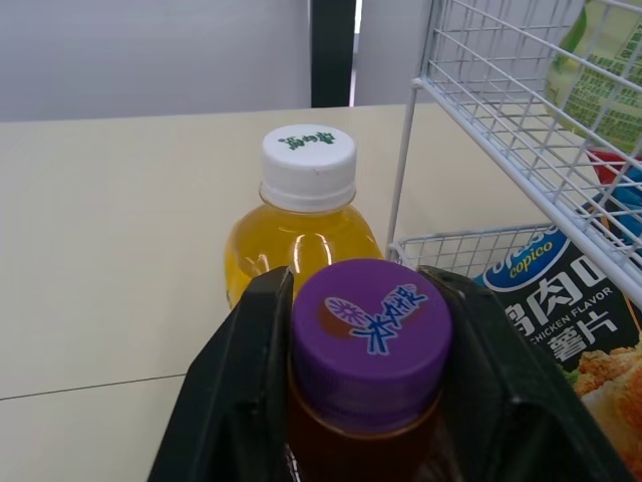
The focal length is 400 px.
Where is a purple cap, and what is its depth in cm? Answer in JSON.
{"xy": [373, 326], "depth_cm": 7.0}
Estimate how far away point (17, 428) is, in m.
0.205
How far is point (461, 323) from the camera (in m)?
0.071
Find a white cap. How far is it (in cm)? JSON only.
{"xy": [308, 160], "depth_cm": 11.1}
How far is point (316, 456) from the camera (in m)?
0.074
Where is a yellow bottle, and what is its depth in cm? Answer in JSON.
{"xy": [306, 228], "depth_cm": 12.3}
